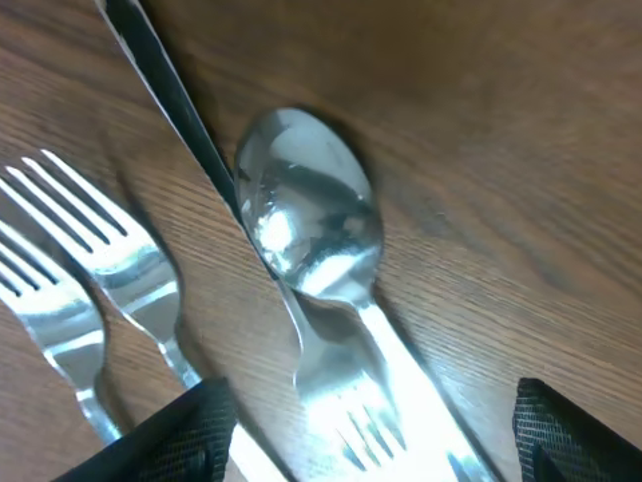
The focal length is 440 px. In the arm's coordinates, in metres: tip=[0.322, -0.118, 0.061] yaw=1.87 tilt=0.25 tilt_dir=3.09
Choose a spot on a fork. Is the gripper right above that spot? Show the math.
Fork: pixel (44, 296)
Where the gripper would land: (354, 302)
Offset right in the image ~ -0.109 m
Offset up in the image ~ 0.002 m
Image right, in the arm's axes = (cos(yaw), sin(yaw)) = (cos(1.87), sin(1.87)) = (-0.295, 0.956)
Image up, in the arm's axes = (-sin(yaw), cos(yaw)) = (-0.956, -0.295)
Move = offset right * image right + offset up * image up = -0.109 * (-0.295, 0.956) + 0.002 * (-0.956, -0.295) = (0.030, -0.105) m
New position = tip + move = (0.322, -0.118) + (0.030, -0.105) = (0.352, -0.223) m
Distance to move = sqrt(0.030**2 + (-0.105)**2) = 0.109 m
Lined up (within 0.02 m)? 0.109 >= 0.02, so no
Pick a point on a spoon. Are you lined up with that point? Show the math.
Spoon: pixel (312, 221)
Where the gripper would land: (354, 302)
Offset right in the image ~ -0.013 m
Offset up in the image ~ 0.031 m
Image right, in the arm's axes = (cos(yaw), sin(yaw)) = (cos(1.87), sin(1.87)) = (-0.295, 0.956)
Image up, in the arm's axes = (-sin(yaw), cos(yaw)) = (-0.956, -0.295)
Move = offset right * image right + offset up * image up = -0.013 * (-0.295, 0.956) + 0.031 * (-0.956, -0.295) = (-0.026, -0.022) m
New position = tip + move = (0.322, -0.118) + (-0.026, -0.022) = (0.296, -0.140) m
Distance to move = sqrt((-0.026)**2 + (-0.022)**2) = 0.034 m
Lined up (within 0.02 m)? 0.034 >= 0.02, so no
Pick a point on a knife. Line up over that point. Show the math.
Knife: pixel (175, 109)
Where the gripper would land: (354, 302)
Offset right in the image ~ -0.059 m
Offset up in the image ~ 0.066 m
Image right, in the arm's axes = (cos(yaw), sin(yaw)) = (cos(1.87), sin(1.87)) = (-0.295, 0.956)
Image up, in the arm's axes = (-sin(yaw), cos(yaw)) = (-0.956, -0.295)
Move = offset right * image right + offset up * image up = -0.059 * (-0.295, 0.956) + 0.066 * (-0.956, -0.295) = (-0.046, -0.076) m
New position = tip + move = (0.322, -0.118) + (-0.046, -0.076) = (0.276, -0.194) m
Distance to move = sqrt((-0.046)**2 + (-0.076)**2) = 0.089 m
Lined up before the move (within 0.02 m)? 0.089 >= 0.02, so no
